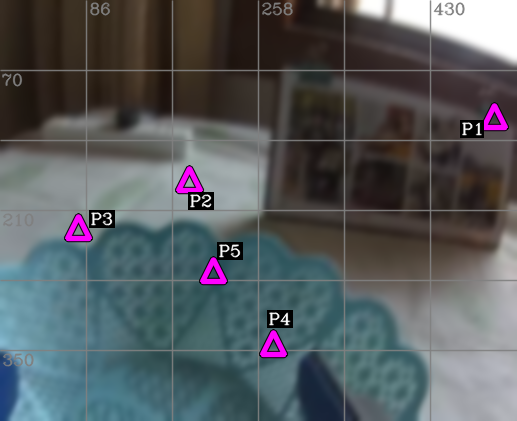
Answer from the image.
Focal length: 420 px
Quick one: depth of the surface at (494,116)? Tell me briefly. Maybe 414 mm.
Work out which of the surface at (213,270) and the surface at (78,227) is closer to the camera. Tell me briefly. The surface at (213,270), I think.
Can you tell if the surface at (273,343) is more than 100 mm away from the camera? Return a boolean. true
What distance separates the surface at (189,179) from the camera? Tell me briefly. Around 441 mm.
